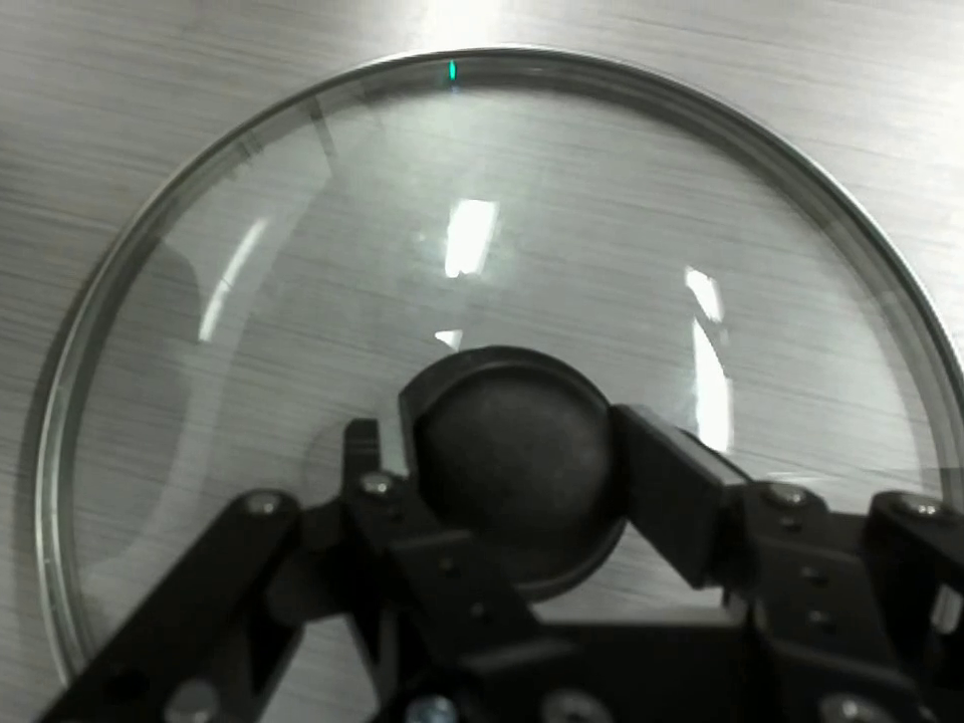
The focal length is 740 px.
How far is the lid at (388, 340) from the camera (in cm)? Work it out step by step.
Physical span ≈ 24.3 cm
Opposite edges: (49, 395), (900, 259)
Span in pixels = √((900 - 49)² + (395 - 259)²) = 862 px
Depth = focal length · physical span / span in pixels = 740 · 24.3 / 862 = 20.9 cm
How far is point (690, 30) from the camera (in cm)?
22.7
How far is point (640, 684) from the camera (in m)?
0.086
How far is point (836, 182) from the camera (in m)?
0.210
